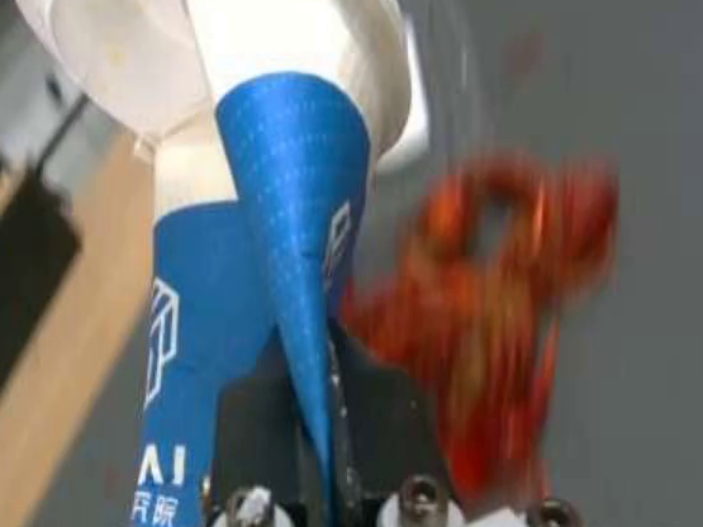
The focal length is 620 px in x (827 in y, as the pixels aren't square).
Input: Determine whether the spot at (136, 189) is positioned farther from the camera than the spot at (376, 380).
Output: yep
Input: Estimate depth: the spot at (32, 451). [mm]
Output: 393 millimetres
Input: Could you work out the distance between the spot at (468, 308) and the spot at (32, 451) in mm?
Output: 312 millimetres
Input: What is the true 3D distance from the spot at (131, 229) to the spot at (70, 495) in mm?
Output: 213 millimetres
Input: Measure how much further back the spot at (131, 229) is relative to the spot at (468, 308). [mm]
Output: 258 millimetres
